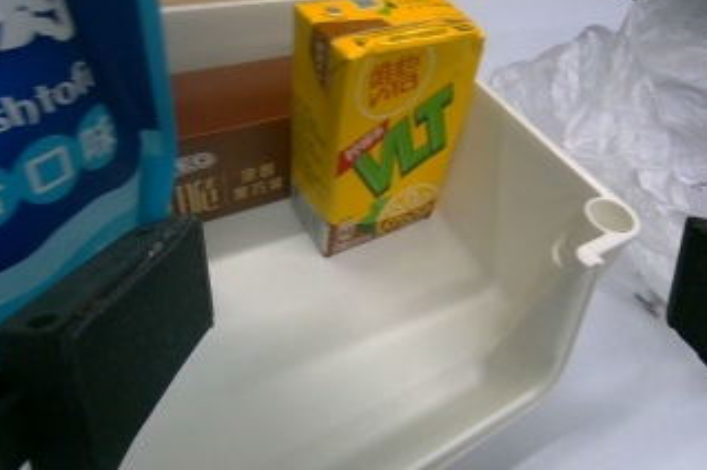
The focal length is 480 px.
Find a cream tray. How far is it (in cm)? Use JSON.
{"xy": [544, 295], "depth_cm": 16.8}
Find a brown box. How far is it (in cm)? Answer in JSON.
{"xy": [233, 138], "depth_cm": 20.8}
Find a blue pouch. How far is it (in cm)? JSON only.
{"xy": [21, 105], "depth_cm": 10.3}
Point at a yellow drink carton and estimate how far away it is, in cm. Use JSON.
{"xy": [382, 120], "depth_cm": 18.8}
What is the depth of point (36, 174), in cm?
11.1
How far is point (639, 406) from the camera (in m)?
0.20
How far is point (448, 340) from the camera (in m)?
0.21
